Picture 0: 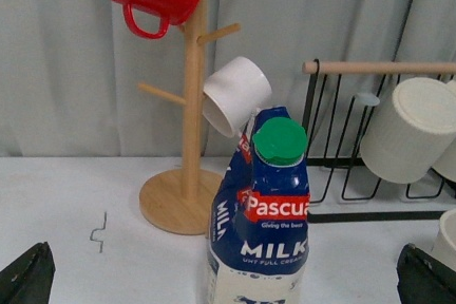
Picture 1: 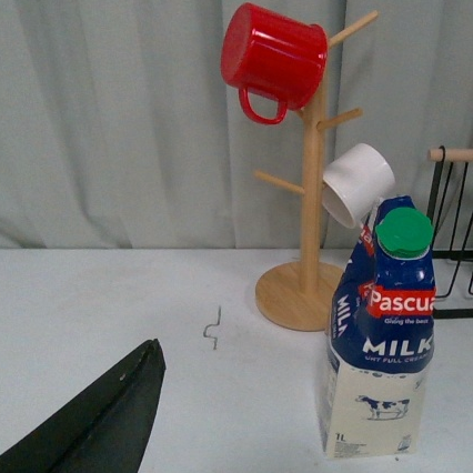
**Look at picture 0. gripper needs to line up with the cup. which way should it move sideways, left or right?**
Right

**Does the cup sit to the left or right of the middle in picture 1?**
Right

